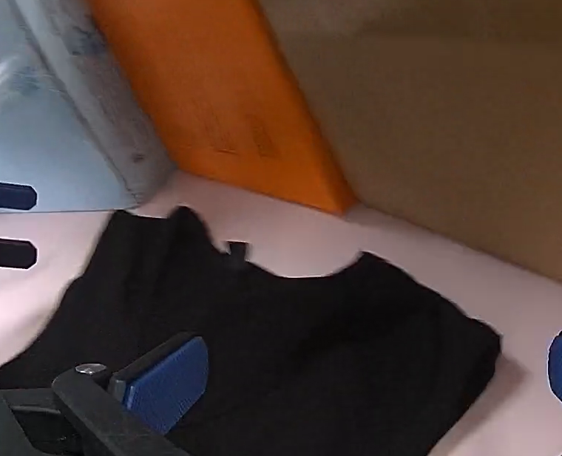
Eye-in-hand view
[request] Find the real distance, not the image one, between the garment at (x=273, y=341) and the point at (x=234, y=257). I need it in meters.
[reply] 0.088 m
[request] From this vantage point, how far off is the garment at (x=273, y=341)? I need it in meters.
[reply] 0.267 m
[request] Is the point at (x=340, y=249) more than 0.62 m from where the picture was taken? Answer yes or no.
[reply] No
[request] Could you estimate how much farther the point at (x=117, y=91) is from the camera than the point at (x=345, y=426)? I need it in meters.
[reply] 0.209 m
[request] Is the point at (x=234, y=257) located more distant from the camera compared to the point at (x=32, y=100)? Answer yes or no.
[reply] No
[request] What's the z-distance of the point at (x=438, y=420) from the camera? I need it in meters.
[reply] 0.193 m
